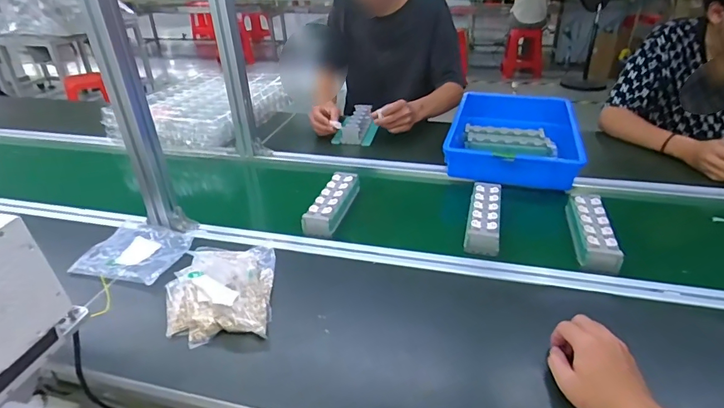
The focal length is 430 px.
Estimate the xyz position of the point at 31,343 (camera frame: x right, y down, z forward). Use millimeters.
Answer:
(-372, 156, 487)

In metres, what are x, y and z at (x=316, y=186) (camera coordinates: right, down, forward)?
(-0.122, -0.047, 1.151)

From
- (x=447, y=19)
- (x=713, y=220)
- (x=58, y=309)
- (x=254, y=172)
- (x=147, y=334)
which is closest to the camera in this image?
(x=58, y=309)

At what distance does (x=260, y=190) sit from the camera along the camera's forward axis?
120.1 centimetres

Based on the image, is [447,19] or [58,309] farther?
[447,19]

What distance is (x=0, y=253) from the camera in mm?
445

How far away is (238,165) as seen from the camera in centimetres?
118.6

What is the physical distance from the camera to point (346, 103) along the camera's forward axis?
5.543 ft

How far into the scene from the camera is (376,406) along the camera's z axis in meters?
0.543

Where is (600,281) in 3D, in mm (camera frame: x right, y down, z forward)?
(379, 123, 689)

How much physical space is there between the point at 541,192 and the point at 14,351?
0.956 m

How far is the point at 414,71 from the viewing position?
156.4cm

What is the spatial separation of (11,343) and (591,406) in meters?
0.639

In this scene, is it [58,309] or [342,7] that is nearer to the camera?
[58,309]

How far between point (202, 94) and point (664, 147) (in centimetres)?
138.5

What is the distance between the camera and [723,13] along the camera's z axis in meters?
1.348

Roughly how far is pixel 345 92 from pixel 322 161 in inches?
23.23

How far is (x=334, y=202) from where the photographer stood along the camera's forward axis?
2.852 feet

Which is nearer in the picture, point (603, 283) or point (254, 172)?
point (603, 283)

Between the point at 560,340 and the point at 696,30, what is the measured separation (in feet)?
4.621

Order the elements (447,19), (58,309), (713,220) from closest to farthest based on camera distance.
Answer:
(58,309) < (713,220) < (447,19)

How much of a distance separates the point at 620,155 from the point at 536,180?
53.1cm

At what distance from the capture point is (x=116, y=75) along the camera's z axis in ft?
2.295
